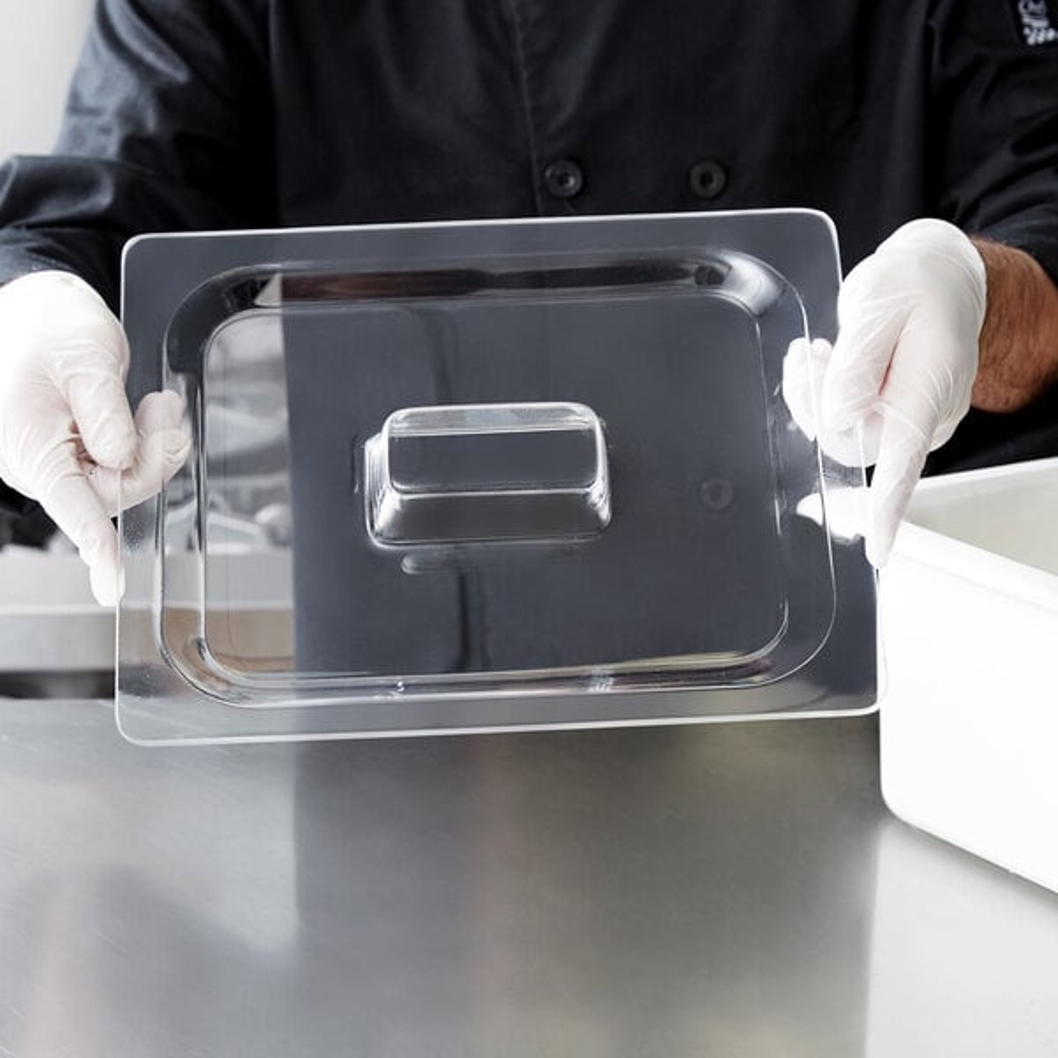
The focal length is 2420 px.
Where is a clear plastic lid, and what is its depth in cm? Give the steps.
Location: (489, 482)
Endpoints: (124, 519), (854, 471)
Size in the image = √((854 − 124)² + (519 − 471)²) = 732 px
Physical size ≈ 31.9 cm
Depth = focal length × physical size ÷ size in the image = 2420 × 31.9 ÷ 732 = 105.5 cm
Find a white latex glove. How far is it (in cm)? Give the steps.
Location: (893, 365)
Endpoints: (868, 556), (935, 221)
Size in the image = √((935 − 868)² + (556 − 221)²) = 342 px
Physical size ≈ 15.9 cm
Depth = focal length × physical size ÷ size in the image = 2420 × 15.9 ÷ 342 = 112.5 cm
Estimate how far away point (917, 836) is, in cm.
114.5
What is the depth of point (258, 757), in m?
1.23
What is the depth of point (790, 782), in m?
1.20
